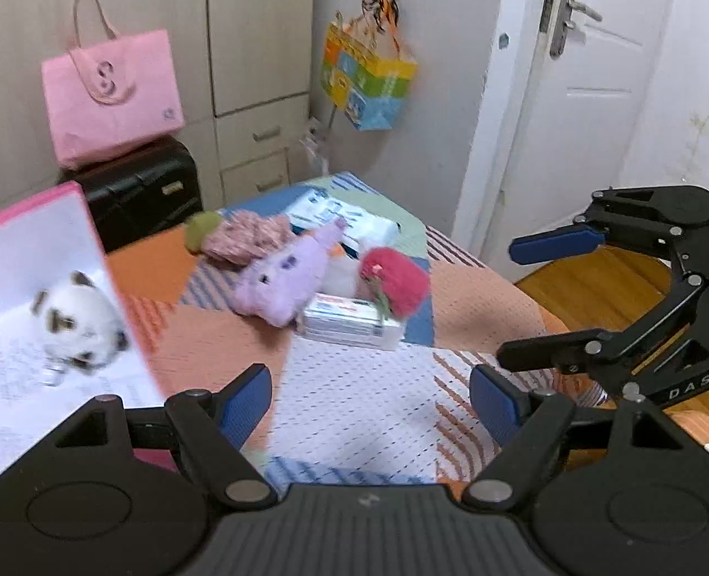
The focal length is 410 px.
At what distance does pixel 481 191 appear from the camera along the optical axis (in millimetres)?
987

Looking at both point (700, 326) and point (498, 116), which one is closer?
point (700, 326)

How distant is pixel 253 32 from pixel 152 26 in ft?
1.011

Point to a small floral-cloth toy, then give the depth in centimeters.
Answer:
(245, 234), 38.5 centimeters

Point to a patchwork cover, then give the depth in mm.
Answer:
(361, 403), 315 mm

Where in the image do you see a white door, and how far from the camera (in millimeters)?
(583, 71), 859 millimeters

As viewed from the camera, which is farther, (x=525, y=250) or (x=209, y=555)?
(x=525, y=250)

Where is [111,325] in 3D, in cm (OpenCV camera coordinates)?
(-19.7, 3.1, 29.4)

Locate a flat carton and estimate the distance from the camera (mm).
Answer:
(350, 326), 330 mm

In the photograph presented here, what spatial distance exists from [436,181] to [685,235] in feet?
2.861

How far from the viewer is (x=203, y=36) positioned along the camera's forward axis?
903mm

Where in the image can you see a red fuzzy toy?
(394, 281)

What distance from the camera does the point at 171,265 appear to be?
0.411 meters

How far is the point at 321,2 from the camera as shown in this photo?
1.049 meters

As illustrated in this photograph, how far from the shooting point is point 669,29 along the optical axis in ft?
3.136

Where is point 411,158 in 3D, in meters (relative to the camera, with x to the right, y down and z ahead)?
(0.148, -0.336, 1.037)

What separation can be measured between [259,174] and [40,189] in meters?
0.728

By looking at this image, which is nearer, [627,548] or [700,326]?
[627,548]

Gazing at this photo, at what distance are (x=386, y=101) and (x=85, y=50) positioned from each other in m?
0.737

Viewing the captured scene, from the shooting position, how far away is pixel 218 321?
362mm

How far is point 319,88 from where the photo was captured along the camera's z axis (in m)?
1.230

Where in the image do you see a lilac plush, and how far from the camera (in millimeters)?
(284, 276), 309 millimeters

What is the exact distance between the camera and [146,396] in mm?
295
